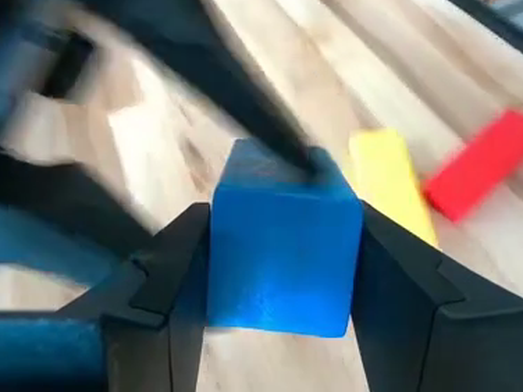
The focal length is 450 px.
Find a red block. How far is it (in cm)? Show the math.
Position in the image: (507, 141)
Edges: (467, 144), (501, 180)
Size in pixels = √((501 − 467)² + (180 − 144)²) = 50 px
Physical size ≈ 3.0 cm
Distance = focal length × physical size ÷ size in pixels = 450 × 3.0 ÷ 50 = 27.0 cm
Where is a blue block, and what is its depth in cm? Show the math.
Position in the image: (284, 224)
Edges: (275, 330), (291, 174)
Size in pixels = √((291 − 275)² + (330 − 174)²) = 157 px
Physical size ≈ 3.2 cm
Distance = focal length × physical size ÷ size in pixels = 450 × 3.2 ÷ 157 = 9.2 cm
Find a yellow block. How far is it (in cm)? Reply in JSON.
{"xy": [387, 184], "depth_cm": 27.6}
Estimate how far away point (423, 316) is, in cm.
6.5
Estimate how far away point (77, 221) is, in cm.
11.0
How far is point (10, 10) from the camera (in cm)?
10.7
